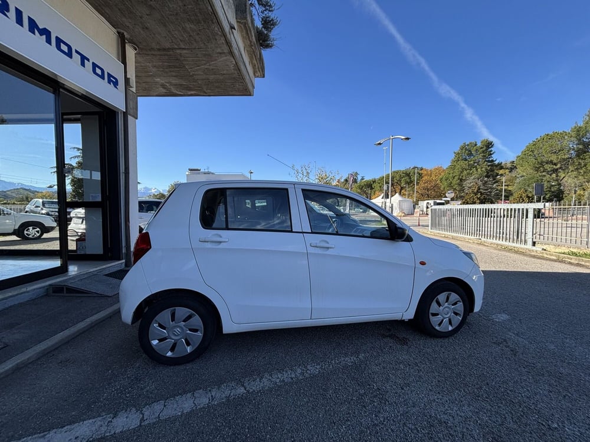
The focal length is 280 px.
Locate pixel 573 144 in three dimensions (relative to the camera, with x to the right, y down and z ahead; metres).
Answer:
(44.53, -12.32, 45.22)

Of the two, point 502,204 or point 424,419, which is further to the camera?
point 502,204

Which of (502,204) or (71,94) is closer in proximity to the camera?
(71,94)

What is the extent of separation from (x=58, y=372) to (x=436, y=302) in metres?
3.82

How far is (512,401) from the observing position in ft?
7.18

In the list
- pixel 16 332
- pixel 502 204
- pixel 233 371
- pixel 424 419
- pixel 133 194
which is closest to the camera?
pixel 424 419

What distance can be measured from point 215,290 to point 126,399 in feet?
3.44

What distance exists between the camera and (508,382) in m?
2.41

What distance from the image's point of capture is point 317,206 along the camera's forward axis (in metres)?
3.05

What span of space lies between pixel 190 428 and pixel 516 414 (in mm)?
2331

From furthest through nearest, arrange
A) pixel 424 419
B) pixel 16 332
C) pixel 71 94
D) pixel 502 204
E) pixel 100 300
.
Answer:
pixel 502 204 > pixel 71 94 > pixel 100 300 > pixel 16 332 > pixel 424 419

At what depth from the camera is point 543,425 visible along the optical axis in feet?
6.39

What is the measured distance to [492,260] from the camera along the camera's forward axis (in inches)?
320

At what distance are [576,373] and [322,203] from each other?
2765 mm

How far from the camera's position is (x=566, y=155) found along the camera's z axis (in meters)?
45.6

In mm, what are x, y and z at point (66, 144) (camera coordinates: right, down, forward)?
(-4875, -1633, 6039)

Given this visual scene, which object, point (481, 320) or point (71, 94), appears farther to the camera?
point (71, 94)

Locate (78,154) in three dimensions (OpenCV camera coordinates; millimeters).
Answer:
(-4788, -1466, 6238)

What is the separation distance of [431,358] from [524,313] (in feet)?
7.18

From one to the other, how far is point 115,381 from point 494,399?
3.12m

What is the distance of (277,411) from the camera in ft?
6.88

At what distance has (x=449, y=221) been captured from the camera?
14.9m

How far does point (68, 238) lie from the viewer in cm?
549
